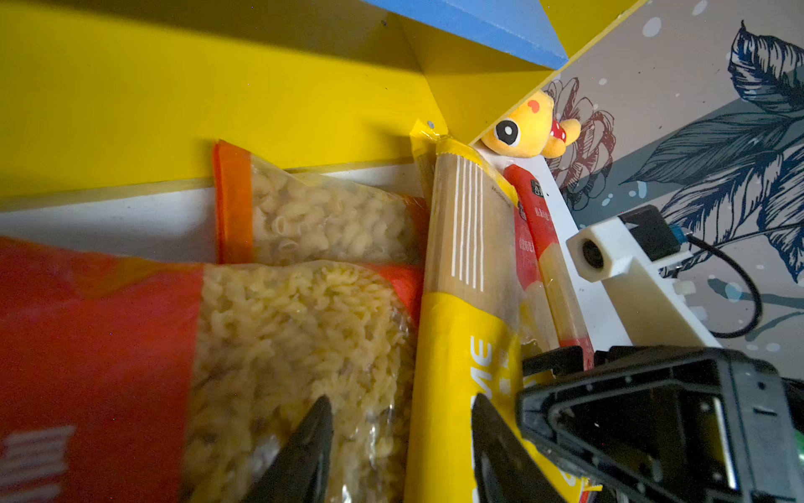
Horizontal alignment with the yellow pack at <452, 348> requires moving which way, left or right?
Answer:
right
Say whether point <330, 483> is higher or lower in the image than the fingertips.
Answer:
lower
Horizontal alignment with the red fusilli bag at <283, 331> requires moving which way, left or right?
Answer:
left
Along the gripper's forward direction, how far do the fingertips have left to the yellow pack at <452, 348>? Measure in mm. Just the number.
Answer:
41
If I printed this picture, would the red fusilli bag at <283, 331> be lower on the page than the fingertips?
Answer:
no
